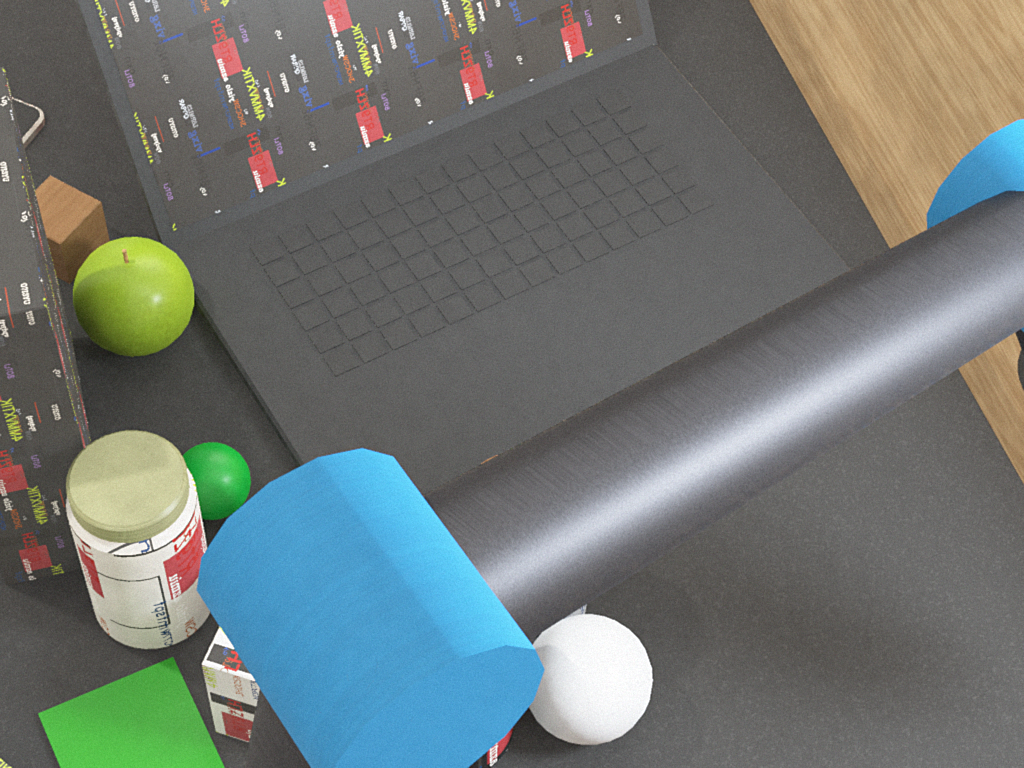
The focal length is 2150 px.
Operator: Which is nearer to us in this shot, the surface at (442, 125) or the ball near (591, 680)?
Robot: The ball near (591, 680)
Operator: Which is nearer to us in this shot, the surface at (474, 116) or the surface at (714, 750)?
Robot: The surface at (714, 750)
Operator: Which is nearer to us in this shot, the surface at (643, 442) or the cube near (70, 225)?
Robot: The surface at (643, 442)
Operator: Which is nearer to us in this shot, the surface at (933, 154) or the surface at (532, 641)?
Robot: The surface at (532, 641)
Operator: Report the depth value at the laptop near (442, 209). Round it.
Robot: Approximately 1.3 m
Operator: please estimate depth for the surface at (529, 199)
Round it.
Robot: Approximately 1.3 m
